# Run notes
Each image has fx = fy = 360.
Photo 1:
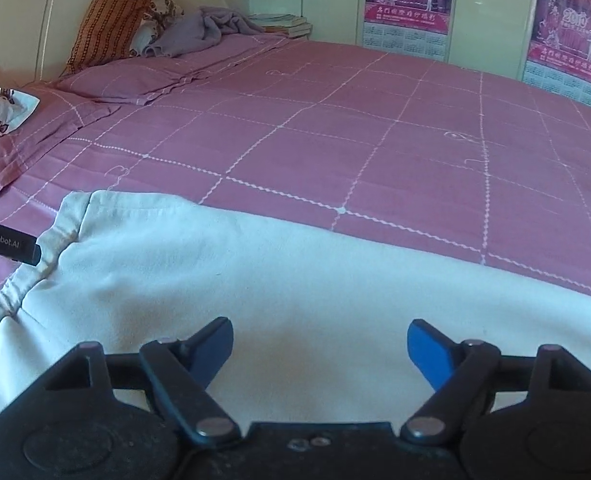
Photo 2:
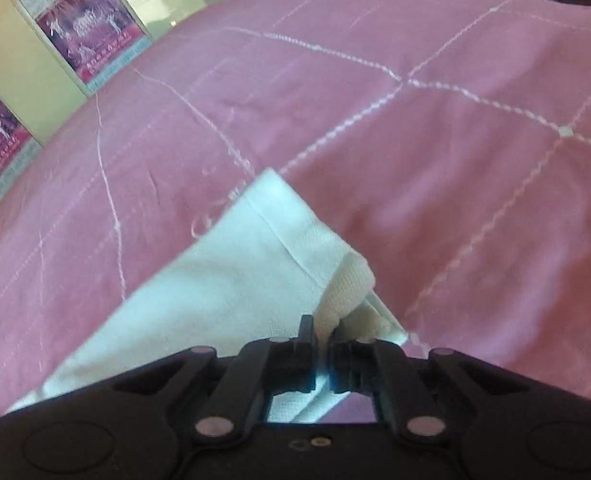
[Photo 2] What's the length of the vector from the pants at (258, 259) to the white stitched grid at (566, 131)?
7.5 inches
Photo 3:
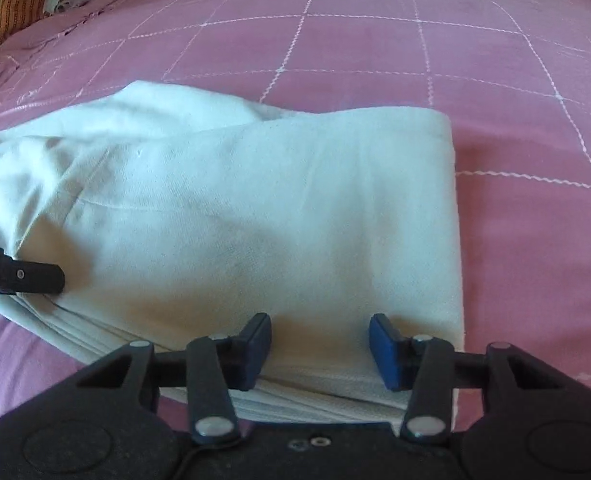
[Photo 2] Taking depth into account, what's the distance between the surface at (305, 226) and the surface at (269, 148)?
5.0 inches
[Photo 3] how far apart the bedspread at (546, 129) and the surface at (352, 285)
9.5 inches
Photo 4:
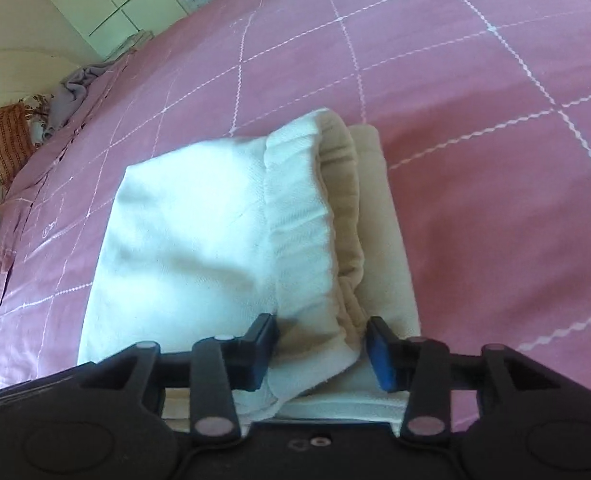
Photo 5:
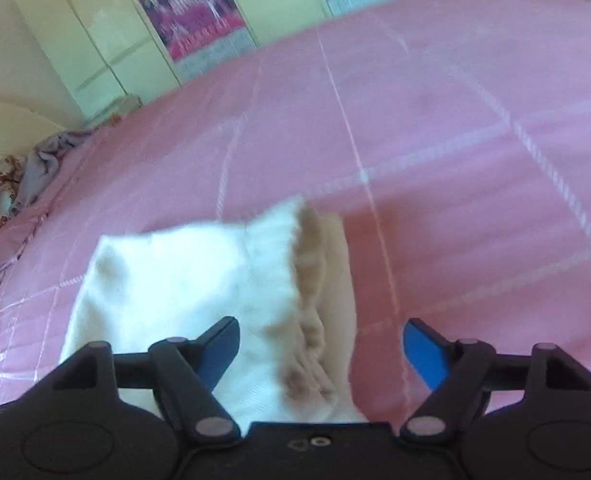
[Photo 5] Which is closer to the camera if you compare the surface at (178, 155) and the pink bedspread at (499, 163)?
the pink bedspread at (499, 163)
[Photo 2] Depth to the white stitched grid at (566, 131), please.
6.3 inches
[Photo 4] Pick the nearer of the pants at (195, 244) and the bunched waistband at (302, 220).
the bunched waistband
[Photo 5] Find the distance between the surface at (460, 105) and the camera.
12.7 inches
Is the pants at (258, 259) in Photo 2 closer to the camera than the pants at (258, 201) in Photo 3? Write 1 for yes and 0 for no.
1
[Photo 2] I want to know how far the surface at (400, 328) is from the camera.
5.5 inches
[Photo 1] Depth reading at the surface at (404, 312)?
10.6 inches
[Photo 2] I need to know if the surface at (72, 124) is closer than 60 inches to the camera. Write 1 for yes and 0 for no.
1
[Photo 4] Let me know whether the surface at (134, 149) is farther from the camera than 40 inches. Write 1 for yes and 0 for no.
0
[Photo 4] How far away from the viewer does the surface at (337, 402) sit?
5.4 inches
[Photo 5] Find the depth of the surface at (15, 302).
20.3 inches
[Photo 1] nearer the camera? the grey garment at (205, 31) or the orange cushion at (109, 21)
the orange cushion
